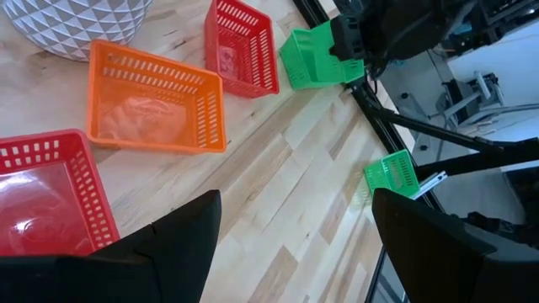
- the orange basket at (156, 110) offset from the gripper tips along pointing direction: 10.6 inches.
- the orange basket at (156, 110) sideways distance from gripper: 6.6 inches to the left.
